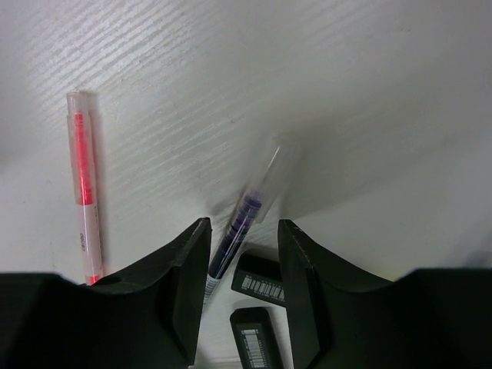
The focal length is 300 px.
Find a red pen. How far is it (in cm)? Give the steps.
Location: (79, 119)
Opposite edges: (75, 189), (95, 187)
Span in pixels = sqrt((95 - 75)^2 + (189 - 187)^2) = 20 px
Real span: about 1.0 cm
Depth = focal length * real span / span in pixels = 300 * 1.0 / 20 = 15.0 cm
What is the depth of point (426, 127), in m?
0.130
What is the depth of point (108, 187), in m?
0.157
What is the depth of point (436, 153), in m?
0.135
